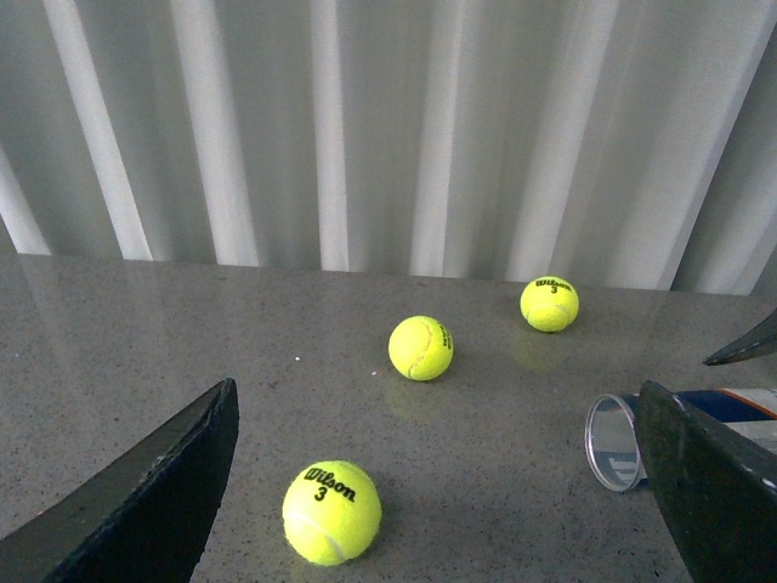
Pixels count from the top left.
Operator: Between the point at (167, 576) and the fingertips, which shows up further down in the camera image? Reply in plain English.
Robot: The point at (167, 576) is further down in the camera image.
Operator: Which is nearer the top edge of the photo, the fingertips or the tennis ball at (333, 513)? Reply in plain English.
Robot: The fingertips are closer to the top edge than the tennis ball at (333, 513).
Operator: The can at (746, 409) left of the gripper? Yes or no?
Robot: no
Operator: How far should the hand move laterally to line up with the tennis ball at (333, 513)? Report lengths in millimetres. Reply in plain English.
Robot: Centering the tool tip on the tennis ball at (333, 513) calls for a sideways translation of 44 millimetres left.
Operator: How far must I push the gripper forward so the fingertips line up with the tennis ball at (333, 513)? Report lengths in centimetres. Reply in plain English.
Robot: Only counting the approach direction, the tennis ball at (333, 513) is forward of the fingertip plane by 12.4 centimetres.
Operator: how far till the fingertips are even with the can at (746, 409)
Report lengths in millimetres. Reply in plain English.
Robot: Along the tool axis, the can at (746, 409) sits beyond the tool tip by 155 millimetres.
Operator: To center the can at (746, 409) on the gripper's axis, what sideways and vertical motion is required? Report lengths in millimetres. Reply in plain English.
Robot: The alignment correction needed for the can at (746, 409) in the end effector's frame is 224 millimetres right and 149 millimetres down.
